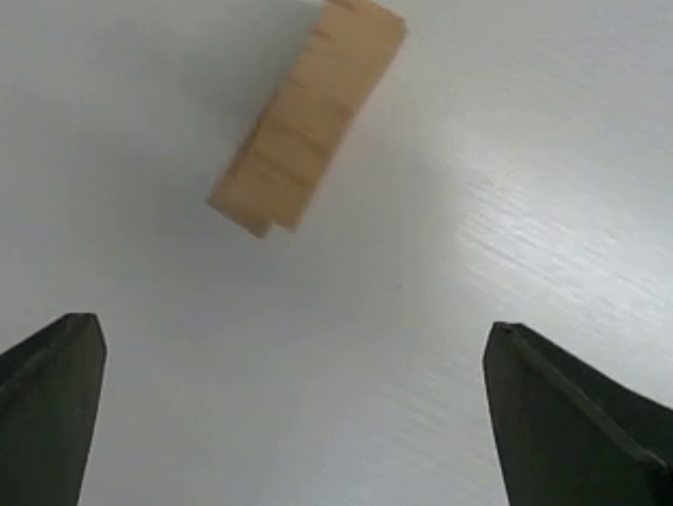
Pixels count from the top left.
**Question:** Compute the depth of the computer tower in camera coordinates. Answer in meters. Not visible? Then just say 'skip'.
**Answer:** skip

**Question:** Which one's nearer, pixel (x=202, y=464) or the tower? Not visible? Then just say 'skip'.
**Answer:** tower

